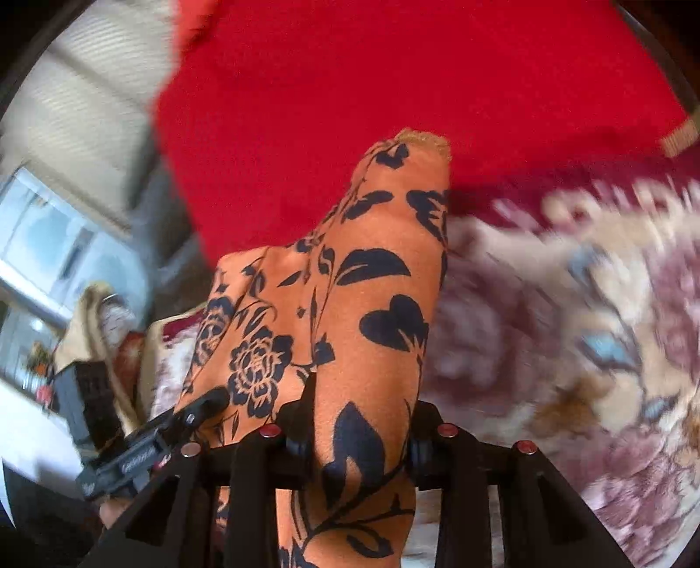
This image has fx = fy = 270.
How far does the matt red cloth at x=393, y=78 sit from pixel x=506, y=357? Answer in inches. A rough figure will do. 13 inches
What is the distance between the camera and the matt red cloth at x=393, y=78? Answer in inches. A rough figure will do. 9 inches
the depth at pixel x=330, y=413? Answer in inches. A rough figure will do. 3 inches
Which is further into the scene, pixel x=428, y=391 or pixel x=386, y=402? pixel x=428, y=391
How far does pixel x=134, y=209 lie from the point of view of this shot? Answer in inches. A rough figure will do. 27 inches
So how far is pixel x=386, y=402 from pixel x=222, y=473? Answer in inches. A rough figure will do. 2 inches
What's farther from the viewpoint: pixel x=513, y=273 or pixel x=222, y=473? pixel x=513, y=273
